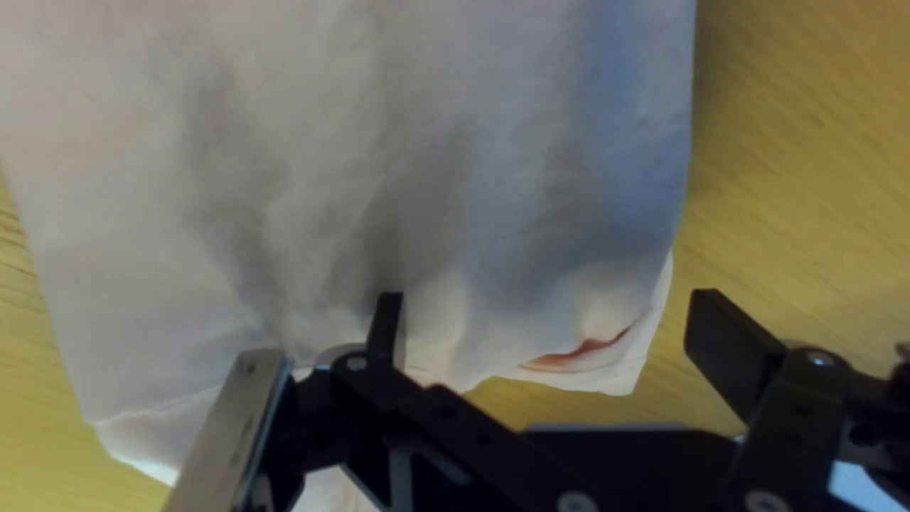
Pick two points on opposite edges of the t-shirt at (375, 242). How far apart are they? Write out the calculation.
Actual size ≈ 19.3 cm
Opposite edges: (26, 242), (672, 242)
Size in pixels = 672 − 26 = 646 px
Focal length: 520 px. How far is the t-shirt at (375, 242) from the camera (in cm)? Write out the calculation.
Distance = focal length × actual size / size in pixels = 520 × 19.3 / 646 = 15.5 cm
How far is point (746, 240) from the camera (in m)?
0.212
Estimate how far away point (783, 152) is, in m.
0.199
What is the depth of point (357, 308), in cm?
16.9
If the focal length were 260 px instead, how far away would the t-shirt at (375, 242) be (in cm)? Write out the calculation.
Distance = focal length × actual size / size in pixels = 260 × 19.3 / 646 = 7.8 cm
